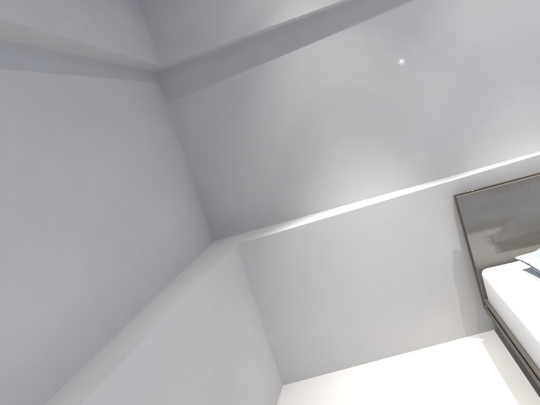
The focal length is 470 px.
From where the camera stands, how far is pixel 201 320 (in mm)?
2023

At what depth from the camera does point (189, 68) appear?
110 inches

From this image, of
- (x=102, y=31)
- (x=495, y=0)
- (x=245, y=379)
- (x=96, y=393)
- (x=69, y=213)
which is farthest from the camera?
(x=495, y=0)

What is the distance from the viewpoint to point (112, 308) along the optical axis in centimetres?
175

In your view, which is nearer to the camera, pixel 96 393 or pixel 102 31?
pixel 96 393

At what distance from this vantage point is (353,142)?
273cm

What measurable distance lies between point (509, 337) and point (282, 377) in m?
1.28

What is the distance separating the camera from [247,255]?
105 inches

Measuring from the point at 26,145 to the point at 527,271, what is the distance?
225cm

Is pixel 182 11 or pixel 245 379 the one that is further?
pixel 182 11

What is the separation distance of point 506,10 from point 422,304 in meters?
1.65

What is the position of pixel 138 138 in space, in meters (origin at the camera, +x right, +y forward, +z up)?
(-0.66, 2.35, 0.32)

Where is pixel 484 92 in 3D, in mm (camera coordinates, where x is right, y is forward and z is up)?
(1180, 2567, 604)

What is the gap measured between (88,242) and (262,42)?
62.5 inches

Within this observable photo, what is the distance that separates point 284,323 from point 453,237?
3.52 ft

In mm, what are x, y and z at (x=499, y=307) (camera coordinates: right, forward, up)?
(1107, 2254, -504)

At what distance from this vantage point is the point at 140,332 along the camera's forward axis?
5.50ft

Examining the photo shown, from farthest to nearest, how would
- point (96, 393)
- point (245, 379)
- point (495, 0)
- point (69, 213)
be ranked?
point (495, 0)
point (245, 379)
point (69, 213)
point (96, 393)

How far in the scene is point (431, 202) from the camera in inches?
101

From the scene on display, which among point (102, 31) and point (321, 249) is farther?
point (321, 249)

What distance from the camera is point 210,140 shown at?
9.40 feet

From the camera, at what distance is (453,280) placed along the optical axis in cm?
263

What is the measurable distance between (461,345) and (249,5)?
2234 mm
